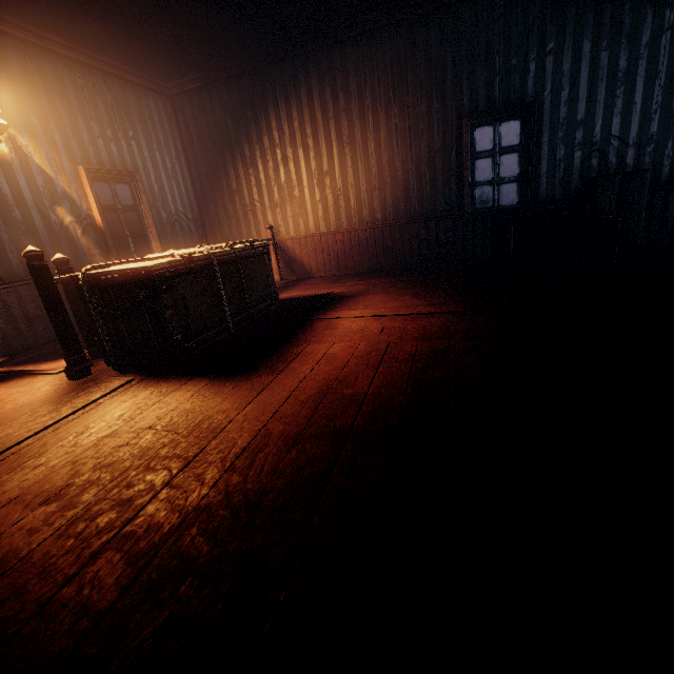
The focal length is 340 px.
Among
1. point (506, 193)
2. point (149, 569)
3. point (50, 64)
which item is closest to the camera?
point (149, 569)

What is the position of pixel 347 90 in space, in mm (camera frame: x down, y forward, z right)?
(-4188, 5715, 170)

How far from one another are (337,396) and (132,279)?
7.00ft

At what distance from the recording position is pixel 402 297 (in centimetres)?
428

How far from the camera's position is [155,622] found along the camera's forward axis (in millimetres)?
976

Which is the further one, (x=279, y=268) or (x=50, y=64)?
(x=279, y=268)

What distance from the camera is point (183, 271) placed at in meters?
3.14

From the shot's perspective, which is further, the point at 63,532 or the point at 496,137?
the point at 496,137

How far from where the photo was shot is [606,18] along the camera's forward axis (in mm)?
4520

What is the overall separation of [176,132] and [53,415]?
21.6 ft

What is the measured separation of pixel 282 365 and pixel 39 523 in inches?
63.3

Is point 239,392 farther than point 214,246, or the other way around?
point 214,246

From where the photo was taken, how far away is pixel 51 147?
4.66 metres

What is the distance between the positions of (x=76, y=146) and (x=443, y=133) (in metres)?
5.65

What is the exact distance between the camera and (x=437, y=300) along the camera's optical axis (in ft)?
12.8

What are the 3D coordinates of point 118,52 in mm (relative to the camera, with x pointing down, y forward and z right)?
(-4431, 5242, -3399)

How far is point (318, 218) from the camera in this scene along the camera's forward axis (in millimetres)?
6621

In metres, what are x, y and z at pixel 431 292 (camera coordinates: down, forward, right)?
(-0.58, 4.34, 1.21)

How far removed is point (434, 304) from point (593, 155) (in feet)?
12.6

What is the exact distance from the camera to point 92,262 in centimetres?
515

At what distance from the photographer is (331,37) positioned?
18.0 ft

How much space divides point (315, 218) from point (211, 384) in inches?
195

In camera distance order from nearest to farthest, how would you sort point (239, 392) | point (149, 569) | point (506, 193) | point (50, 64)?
point (149, 569) → point (239, 392) → point (50, 64) → point (506, 193)
